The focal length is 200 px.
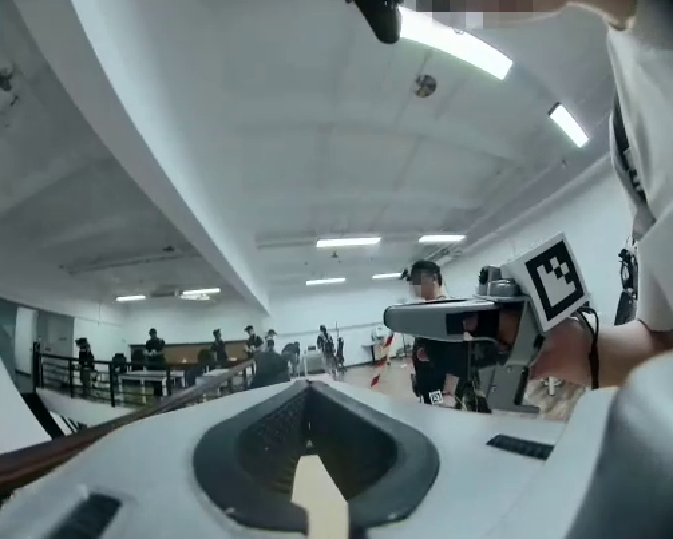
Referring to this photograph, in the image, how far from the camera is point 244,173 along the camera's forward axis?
8.841ft

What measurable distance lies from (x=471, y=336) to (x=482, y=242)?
6290 mm

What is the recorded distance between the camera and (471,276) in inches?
211.86

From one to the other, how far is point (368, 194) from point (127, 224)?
455.3 cm

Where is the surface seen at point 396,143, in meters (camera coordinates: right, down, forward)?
(0.933, -1.884, 2.782)

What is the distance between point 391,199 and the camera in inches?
160.35

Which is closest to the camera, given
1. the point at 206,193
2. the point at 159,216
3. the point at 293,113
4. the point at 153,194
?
the point at 153,194

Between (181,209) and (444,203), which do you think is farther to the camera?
(444,203)

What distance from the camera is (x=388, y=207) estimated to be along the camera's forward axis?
4322 mm

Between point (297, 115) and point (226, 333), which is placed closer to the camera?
point (297, 115)

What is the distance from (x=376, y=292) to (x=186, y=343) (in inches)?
229.86

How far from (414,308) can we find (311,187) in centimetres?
352.0

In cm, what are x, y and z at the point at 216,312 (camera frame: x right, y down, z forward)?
(-339.7, 120.0, 501.8)

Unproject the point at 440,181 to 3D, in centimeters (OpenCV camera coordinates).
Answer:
(207.8, -174.4, 370.4)

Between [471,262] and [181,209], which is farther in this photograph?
[471,262]

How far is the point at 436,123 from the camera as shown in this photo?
2.471m

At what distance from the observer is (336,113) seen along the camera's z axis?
217.3 cm

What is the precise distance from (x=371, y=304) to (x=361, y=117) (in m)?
4.807

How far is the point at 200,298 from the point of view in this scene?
16.409 feet

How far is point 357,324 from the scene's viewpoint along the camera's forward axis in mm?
5742

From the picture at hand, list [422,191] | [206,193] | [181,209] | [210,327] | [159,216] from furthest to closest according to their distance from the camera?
[210,327], [422,191], [159,216], [206,193], [181,209]

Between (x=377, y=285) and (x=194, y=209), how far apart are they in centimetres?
558.0

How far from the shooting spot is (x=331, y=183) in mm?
3361
